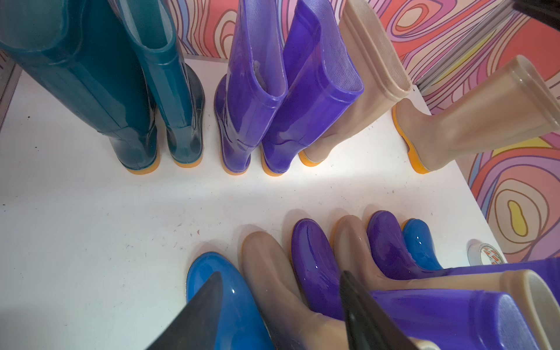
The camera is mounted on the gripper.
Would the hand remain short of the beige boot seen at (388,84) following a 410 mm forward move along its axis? No.
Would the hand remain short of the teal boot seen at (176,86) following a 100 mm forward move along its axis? Yes.
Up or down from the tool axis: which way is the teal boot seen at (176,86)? In gripper coordinates, pointing straight at the teal boot seen at (176,86) requires the gripper to move up.
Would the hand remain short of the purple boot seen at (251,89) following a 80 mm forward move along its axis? Yes.
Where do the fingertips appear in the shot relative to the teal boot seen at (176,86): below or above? The fingertips appear below the teal boot seen at (176,86) in the shot.
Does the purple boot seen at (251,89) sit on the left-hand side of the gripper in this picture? Yes.
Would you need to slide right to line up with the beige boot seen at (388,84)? Yes.
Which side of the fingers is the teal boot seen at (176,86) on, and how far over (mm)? Roughly 107 mm left for the teal boot seen at (176,86).
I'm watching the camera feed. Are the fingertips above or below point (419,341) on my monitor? In the picture, the fingertips are above point (419,341).
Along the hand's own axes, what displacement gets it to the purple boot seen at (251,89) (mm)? Measured from the fingertips in the gripper's own frame, the purple boot seen at (251,89) lies 27 mm left, 70 mm up and 135 mm forward.
